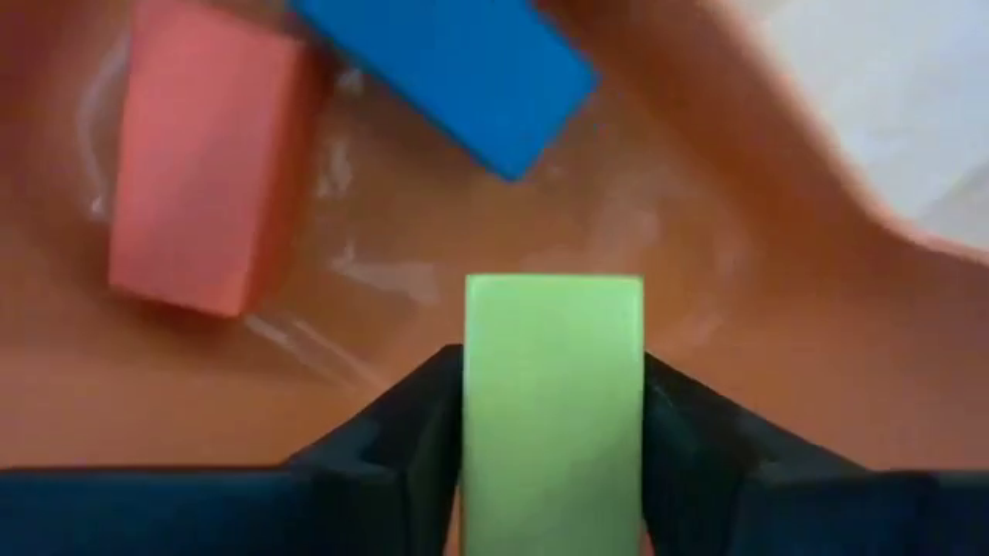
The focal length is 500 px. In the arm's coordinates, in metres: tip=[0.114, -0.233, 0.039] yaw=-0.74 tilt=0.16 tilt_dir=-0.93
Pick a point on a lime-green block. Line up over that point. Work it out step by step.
Lime-green block: pixel (553, 325)
Going straight down, the gripper lands at: (544, 369)
Error right in the image ≈ -0.004 m
Error up in the image ≈ 0.022 m
Image right, in the arm's axes = (cos(yaw), sin(yaw)) = (cos(-0.74), sin(-0.74)) = (0.738, -0.674)
Image up, in the arm's axes = (-sin(yaw), cos(yaw)) = (0.674, 0.738)
Move = error right · image right + error up · image up = -0.004 · (0.738, -0.674) + 0.022 · (0.674, 0.738) = (0.012, 0.019) m
New position = tip + move = (0.114, -0.233) + (0.012, 0.019) = (0.126, -0.214) m
Distance to move = √(0.012² + 0.019²) = 0.022 m
Already lined up (within 0.02 m)? 0.022 ≥ 0.02, so no
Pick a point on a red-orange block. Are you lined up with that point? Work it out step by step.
Red-orange block: pixel (224, 93)
Going straight down, the gripper lands at: (544, 369)
Error right in the image ≈ -0.062 m
Error up in the image ≈ 0.058 m
Image right, in the arm's axes = (cos(yaw), sin(yaw)) = (cos(-0.74), sin(-0.74)) = (0.738, -0.674)
Image up, in the arm's axes = (-sin(yaw), cos(yaw)) = (0.674, 0.738)
Move = error right · image right + error up · image up = -0.062 · (0.738, -0.674) + 0.058 · (0.674, 0.738) = (-0.007, 0.085) m
New position = tip + move = (0.114, -0.233) + (-0.007, 0.085) = (0.107, -0.148) m
Distance to move = √((-0.007)² + 0.085²) = 0.085 m
Lined up (within 0.02 m)? 0.085 ≥ 0.02, so no
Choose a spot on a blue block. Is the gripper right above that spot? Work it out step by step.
Blue block: pixel (472, 56)
Going straight down, the gripper lands at: (544, 369)
Error right in the image ≈ -0.012 m
Error up in the image ≈ 0.064 m
Image right, in the arm's axes = (cos(yaw), sin(yaw)) = (cos(-0.74), sin(-0.74)) = (0.738, -0.674)
Image up, in the arm's axes = (-sin(yaw), cos(yaw)) = (0.674, 0.738)
Move = error right · image right + error up · image up = -0.012 · (0.738, -0.674) + 0.064 · (0.674, 0.738) = (0.034, 0.055) m
New position = tip + move = (0.114, -0.233) + (0.034, 0.055) = (0.148, -0.178) m
Distance to move = √(0.034² + 0.055²) = 0.065 m
Lined up (within 0.02 m)? 0.065 ≥ 0.02, so no
